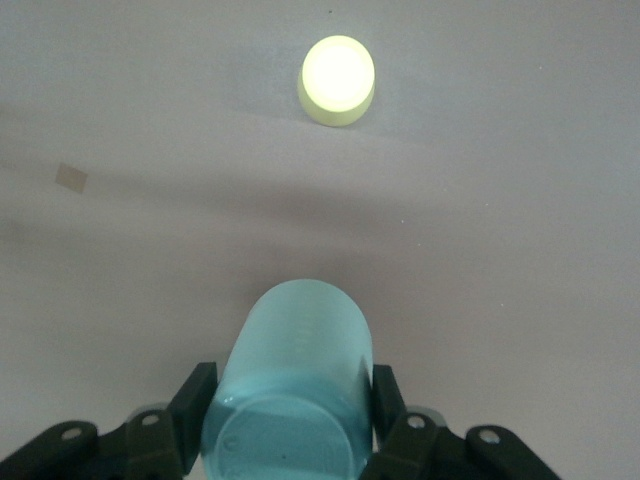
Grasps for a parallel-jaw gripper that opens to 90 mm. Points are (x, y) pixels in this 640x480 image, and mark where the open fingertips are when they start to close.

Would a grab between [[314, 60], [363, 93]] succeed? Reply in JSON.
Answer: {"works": false, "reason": "too_narrow"}

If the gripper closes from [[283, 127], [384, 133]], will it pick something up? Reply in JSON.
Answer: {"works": false, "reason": "slips"}

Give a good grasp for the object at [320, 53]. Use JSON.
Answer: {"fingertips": [[292, 70], [381, 91]]}

